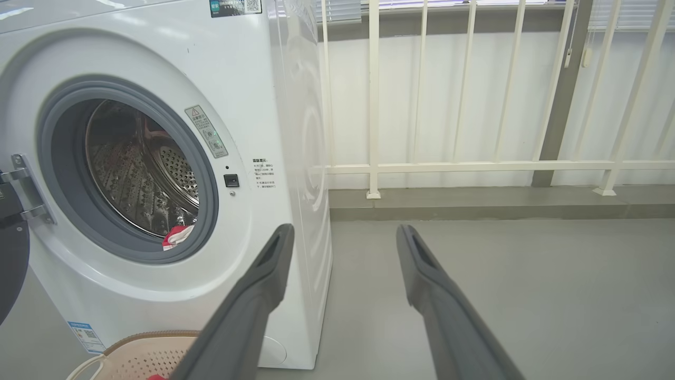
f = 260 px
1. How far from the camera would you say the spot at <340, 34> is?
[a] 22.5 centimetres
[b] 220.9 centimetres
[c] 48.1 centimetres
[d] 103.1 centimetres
[d]
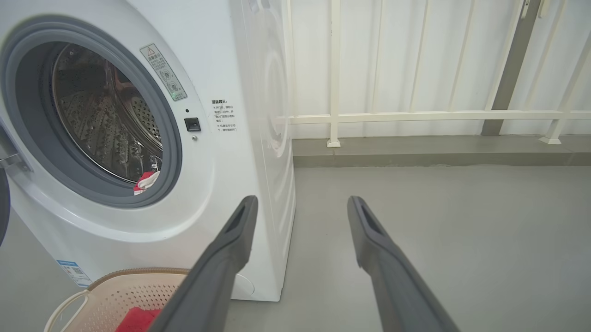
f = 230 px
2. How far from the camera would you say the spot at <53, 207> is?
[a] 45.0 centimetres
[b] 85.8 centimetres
[a]
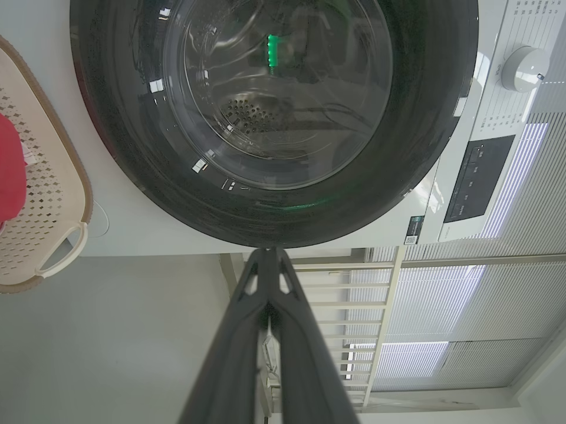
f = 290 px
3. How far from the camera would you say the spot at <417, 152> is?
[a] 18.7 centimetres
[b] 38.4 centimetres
[b]
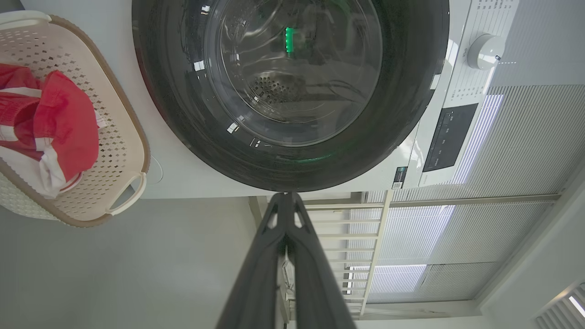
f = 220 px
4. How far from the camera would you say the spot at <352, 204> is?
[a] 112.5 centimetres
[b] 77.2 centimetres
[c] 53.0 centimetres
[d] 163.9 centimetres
[d]
